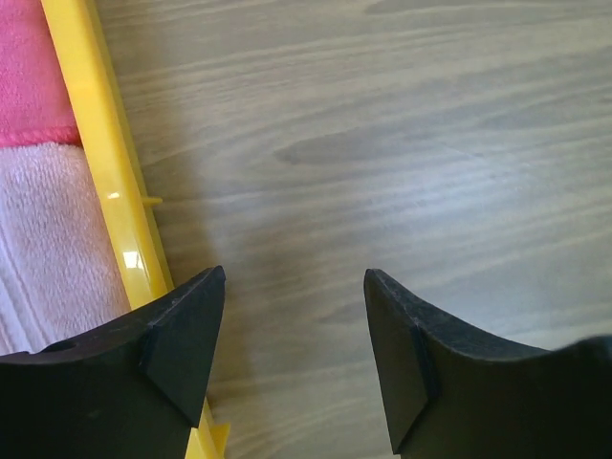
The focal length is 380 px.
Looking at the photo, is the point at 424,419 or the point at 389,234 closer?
the point at 424,419

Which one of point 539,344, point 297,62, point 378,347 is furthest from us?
point 539,344

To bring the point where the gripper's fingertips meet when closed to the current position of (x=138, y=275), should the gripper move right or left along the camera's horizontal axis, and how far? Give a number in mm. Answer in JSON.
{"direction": "left", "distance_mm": 57}

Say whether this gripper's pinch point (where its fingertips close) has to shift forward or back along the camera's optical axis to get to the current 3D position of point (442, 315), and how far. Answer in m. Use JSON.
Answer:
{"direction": "back", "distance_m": 0.054}

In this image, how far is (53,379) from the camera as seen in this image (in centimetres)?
5.2

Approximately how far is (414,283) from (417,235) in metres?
0.03

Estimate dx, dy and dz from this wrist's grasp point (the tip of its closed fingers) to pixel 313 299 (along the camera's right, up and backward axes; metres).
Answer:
(0.008, -0.020, -0.059)

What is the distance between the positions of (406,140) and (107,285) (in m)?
0.16

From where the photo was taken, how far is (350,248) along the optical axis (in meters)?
0.21

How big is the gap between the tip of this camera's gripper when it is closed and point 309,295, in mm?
61

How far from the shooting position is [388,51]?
202 mm

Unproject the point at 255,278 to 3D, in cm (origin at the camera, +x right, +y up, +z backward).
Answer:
(-2.9, -2.4, -20.6)

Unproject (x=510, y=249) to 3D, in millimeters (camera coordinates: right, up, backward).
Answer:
(116, -8, -214)

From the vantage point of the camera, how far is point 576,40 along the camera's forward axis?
0.21 metres

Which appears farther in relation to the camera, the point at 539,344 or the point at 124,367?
the point at 539,344

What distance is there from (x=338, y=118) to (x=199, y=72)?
0.253 ft

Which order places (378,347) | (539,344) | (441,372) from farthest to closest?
(539,344)
(378,347)
(441,372)

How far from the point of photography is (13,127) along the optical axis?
13.0 cm

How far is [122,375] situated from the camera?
0.07m

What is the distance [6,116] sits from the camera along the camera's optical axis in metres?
0.13

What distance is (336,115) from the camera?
20.2cm

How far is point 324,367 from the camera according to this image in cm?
21.1

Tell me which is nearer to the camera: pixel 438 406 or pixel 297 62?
pixel 438 406

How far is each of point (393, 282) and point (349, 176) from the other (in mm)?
94

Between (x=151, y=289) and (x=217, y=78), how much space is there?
0.12m

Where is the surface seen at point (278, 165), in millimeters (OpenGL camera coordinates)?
(-16, 37, -202)

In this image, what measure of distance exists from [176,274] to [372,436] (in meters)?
0.15
